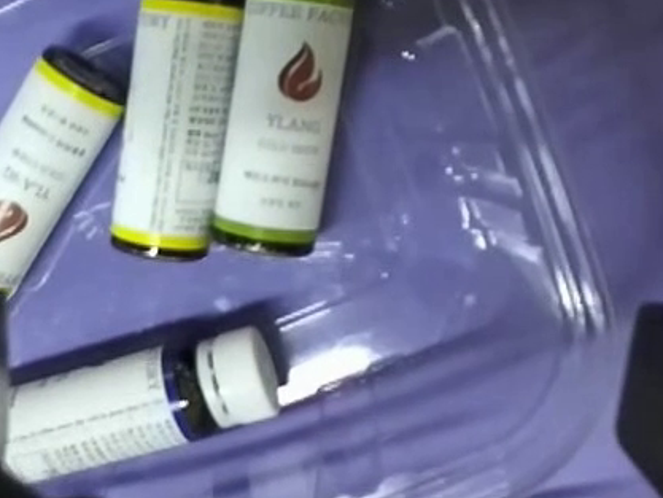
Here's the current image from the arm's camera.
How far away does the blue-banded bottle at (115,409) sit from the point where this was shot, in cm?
Looks like 27.5 cm.
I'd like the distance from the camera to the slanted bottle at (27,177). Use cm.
The camera is 26.5 cm from the slanted bottle at (27,177).
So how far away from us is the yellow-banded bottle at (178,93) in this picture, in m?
0.260 m, roughly.
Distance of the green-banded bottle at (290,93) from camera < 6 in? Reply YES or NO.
NO
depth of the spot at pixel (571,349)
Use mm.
Roughly 285 mm from the viewpoint.
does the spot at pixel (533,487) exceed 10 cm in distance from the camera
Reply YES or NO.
YES
